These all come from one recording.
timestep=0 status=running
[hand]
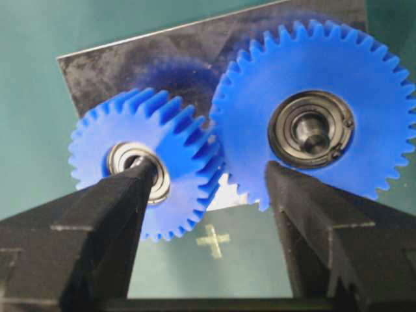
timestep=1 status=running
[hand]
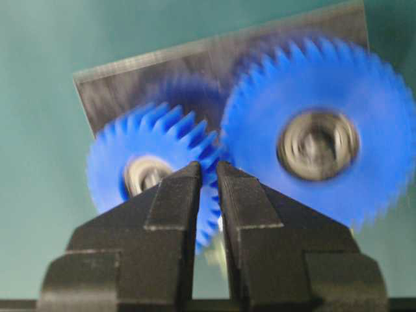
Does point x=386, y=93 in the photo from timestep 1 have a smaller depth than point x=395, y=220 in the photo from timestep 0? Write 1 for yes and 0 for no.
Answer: 0
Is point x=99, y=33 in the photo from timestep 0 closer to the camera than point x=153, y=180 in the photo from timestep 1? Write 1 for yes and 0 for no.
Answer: 0
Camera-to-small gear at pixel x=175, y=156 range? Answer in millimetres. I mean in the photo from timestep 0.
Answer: ~157 millimeters
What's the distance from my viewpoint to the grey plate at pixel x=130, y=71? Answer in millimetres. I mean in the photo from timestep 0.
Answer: ~212 millimeters
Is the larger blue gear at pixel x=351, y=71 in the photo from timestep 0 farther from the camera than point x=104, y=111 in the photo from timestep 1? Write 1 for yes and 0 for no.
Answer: 0
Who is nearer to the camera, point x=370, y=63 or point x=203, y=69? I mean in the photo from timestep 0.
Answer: point x=370, y=63
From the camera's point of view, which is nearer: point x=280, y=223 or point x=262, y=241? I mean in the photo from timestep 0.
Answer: point x=280, y=223
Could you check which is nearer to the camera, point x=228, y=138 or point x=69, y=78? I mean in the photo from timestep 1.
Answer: point x=228, y=138
